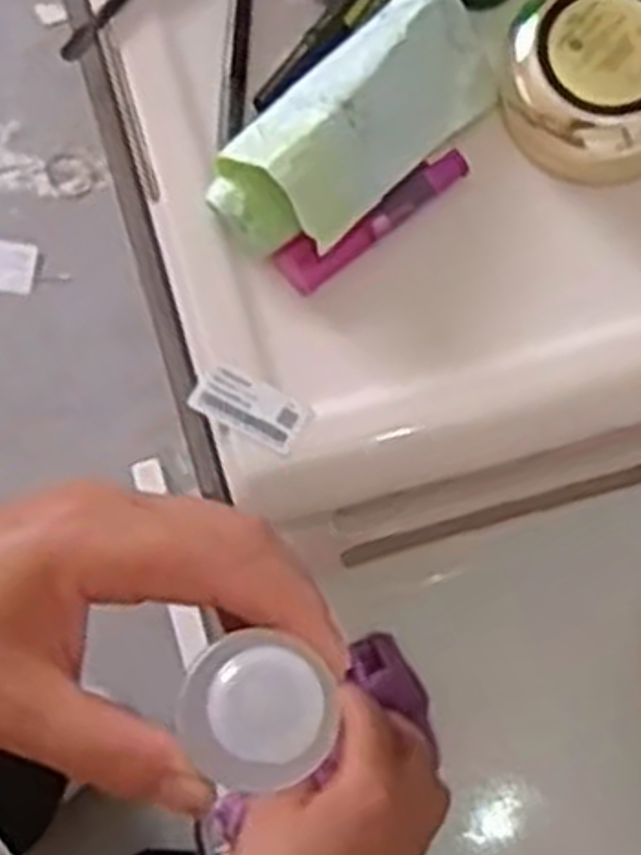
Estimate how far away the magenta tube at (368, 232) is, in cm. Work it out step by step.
Edge pixels: (284, 281), (458, 150)
Physical size ≈ 7.8 cm
Size in pixels = √((458 − 284)² + (281 − 150)²) = 218 px
Focal length ≈ 1260 px
Depth = focal length × physical size / size in pixels = 1260 × 7.8 / 218 = 45.1 cm
